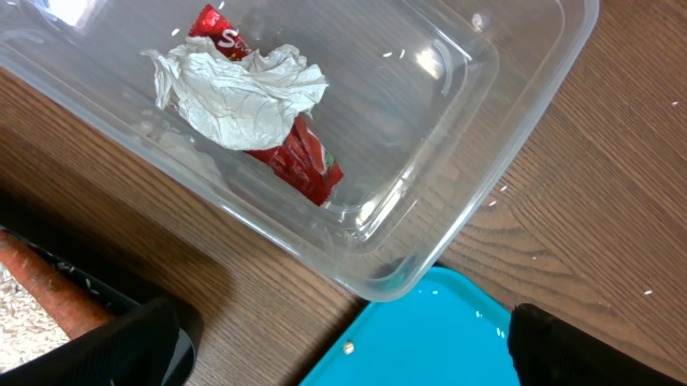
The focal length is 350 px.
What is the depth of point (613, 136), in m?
0.28
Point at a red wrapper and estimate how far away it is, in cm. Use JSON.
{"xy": [302, 162], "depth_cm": 22.7}
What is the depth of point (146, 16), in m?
0.24
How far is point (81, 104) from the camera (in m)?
0.24
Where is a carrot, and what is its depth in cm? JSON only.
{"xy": [77, 312], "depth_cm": 22.6}
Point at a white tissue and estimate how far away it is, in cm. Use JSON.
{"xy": [239, 100], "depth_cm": 19.9}
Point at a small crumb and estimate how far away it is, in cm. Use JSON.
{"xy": [349, 347], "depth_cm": 26.9}
